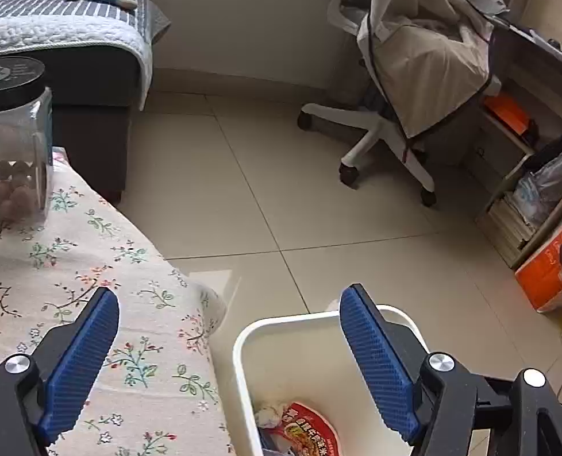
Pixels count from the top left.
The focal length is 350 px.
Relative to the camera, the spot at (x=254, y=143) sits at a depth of 1082 millimetres.
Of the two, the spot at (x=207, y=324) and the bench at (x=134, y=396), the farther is the spot at (x=207, y=324).
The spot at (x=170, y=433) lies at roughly 228 millimetres from the camera.
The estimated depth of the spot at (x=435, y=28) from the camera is 868 millimetres.
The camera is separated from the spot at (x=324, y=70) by 1362 millimetres.
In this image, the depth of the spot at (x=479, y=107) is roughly 1308 millimetres.
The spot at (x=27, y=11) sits 430 millimetres from the camera.
